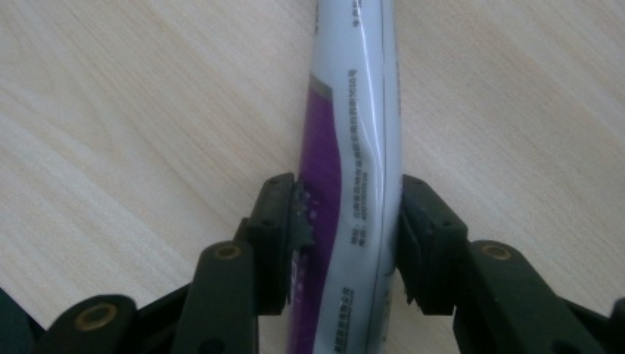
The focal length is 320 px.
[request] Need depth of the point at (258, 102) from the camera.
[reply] 117 millimeters
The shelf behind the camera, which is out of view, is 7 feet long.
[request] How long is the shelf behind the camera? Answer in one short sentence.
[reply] The shelf is 7 feet long.
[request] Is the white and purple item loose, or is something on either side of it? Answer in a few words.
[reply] Between two black jaws
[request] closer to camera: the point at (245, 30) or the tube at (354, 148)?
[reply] the tube at (354, 148)
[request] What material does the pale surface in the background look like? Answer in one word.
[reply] Wood
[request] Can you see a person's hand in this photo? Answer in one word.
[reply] No
